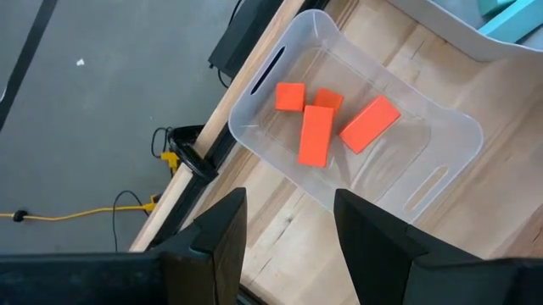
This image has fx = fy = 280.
Q: Pushing the red-orange block seen at (377,115) over toward the light blue block seen at (519,19): left or right, camera view?
A: right
Q: Suppose a detector swapped the horizontal pixel positions of the light blue block seen at (519,19) and the red-orange block seen at (377,115), with x growing rightward. Would the x-value it gives the light blue block seen at (519,19) be too small or too large?
A: too small
